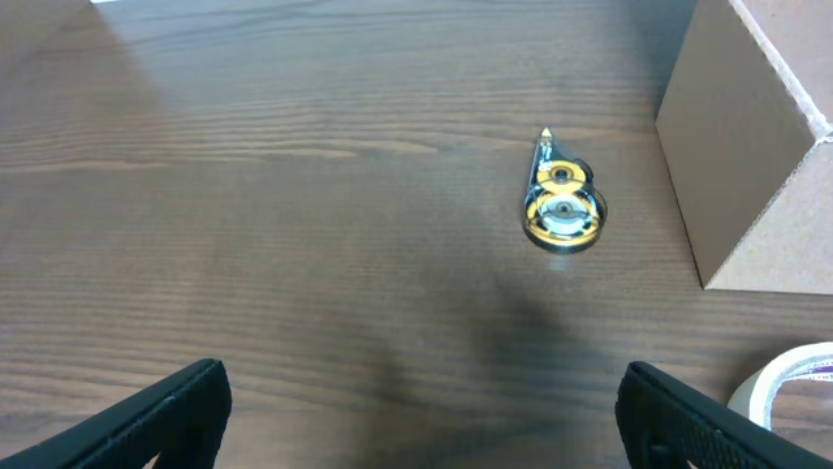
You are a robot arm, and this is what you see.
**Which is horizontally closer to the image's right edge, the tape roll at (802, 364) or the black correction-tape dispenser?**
the tape roll

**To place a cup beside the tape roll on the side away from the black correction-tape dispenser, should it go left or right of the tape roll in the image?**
right

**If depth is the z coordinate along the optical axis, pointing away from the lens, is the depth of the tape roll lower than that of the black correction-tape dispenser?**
yes

